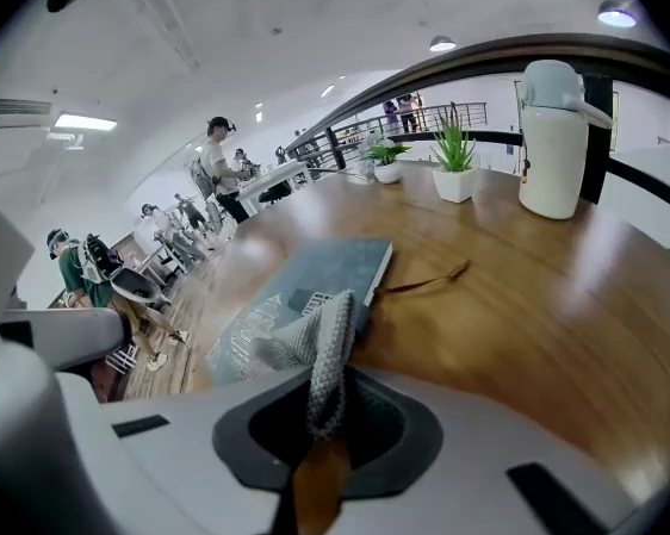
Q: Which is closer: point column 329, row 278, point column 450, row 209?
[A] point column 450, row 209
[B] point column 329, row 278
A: B
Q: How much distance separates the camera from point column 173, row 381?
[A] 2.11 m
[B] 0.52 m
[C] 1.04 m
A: C
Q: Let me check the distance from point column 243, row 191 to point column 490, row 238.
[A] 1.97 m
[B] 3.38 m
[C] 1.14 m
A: A
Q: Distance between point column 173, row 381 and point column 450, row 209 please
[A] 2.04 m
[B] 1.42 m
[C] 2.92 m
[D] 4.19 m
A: A
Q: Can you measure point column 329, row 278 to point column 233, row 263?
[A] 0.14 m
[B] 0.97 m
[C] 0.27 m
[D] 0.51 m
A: C
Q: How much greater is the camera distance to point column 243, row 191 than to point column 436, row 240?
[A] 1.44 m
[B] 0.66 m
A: A
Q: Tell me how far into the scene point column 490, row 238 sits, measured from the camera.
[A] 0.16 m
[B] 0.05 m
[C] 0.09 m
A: A
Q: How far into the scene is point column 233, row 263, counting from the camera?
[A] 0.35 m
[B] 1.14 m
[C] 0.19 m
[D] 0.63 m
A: A
